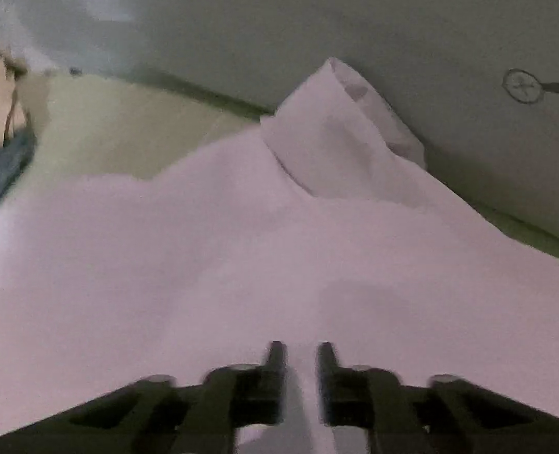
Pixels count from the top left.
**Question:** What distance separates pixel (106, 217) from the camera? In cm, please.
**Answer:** The depth is 26.7 cm.

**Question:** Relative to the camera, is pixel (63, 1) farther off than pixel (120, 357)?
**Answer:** Yes.

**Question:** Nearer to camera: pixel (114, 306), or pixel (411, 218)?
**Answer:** Should be pixel (114, 306).

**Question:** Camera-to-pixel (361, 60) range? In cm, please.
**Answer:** Maybe 24.6 cm.

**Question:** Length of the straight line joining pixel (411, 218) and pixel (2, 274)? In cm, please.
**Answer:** ~29.4 cm

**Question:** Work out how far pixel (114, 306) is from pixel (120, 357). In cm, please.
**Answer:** It comes to 3.4 cm.

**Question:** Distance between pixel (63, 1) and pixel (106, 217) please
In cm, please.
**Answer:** It comes to 23.8 cm.

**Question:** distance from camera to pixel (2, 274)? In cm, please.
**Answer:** 22.2 cm or so.

